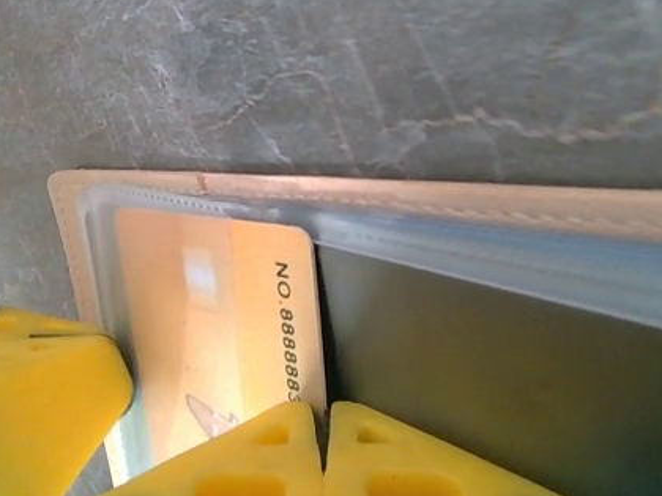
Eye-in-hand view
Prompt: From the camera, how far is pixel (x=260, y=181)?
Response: That's 10.0cm.

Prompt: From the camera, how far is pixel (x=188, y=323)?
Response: That's 11.5cm.

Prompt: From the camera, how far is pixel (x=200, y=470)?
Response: That's 7.2cm.

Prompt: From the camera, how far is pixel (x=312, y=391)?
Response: That's 9.4cm.

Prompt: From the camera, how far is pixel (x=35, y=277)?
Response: That's 18.0cm.

